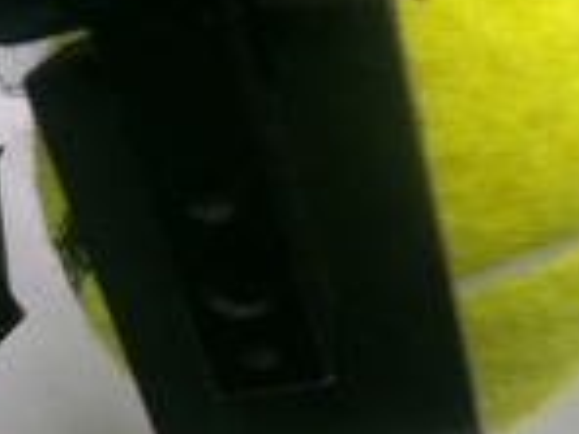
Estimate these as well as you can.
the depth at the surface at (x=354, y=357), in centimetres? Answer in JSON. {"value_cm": 4.7}
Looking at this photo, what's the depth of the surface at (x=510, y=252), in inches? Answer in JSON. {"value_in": 2.8}
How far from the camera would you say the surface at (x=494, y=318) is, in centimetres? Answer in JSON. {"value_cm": 7.4}
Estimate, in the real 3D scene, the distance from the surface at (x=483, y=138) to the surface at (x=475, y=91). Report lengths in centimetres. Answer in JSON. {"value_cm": 0.4}
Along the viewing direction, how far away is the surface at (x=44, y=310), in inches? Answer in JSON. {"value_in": 7.3}
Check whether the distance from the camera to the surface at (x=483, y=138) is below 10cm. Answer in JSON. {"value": true}
